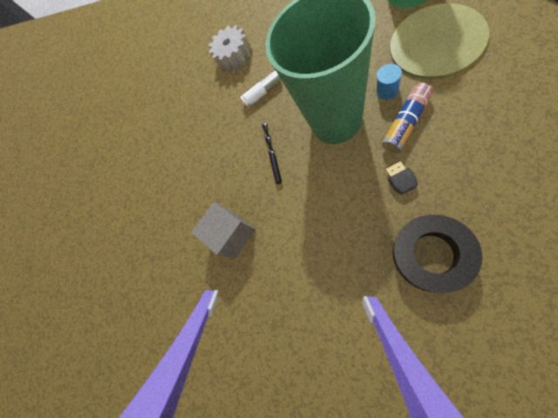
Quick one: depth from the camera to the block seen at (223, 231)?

10.1 in

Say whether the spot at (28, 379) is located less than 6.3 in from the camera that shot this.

no

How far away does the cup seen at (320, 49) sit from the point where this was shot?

9.4 in

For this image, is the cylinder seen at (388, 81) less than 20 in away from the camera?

yes

